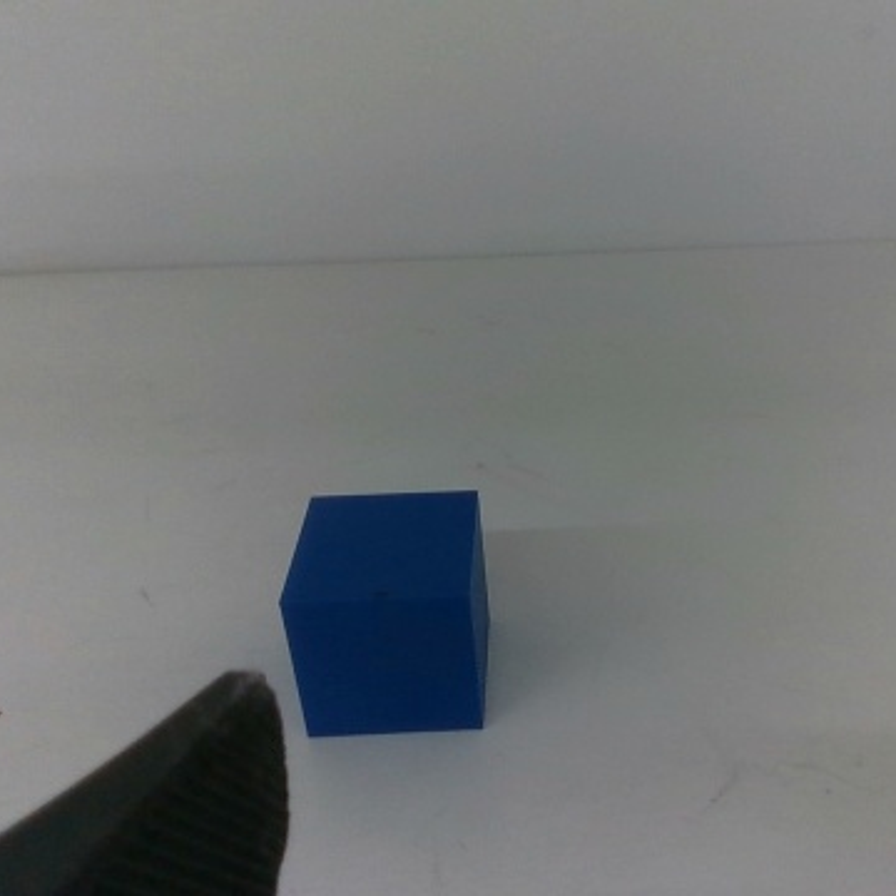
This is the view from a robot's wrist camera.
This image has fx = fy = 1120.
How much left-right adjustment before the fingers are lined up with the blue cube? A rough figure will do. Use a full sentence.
Relative to the jaws, the side-to-side position of the blue cube is 2 in to the left.
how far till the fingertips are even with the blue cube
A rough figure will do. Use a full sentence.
The approach depth from the fingertips to the blue cube is about 6 in.
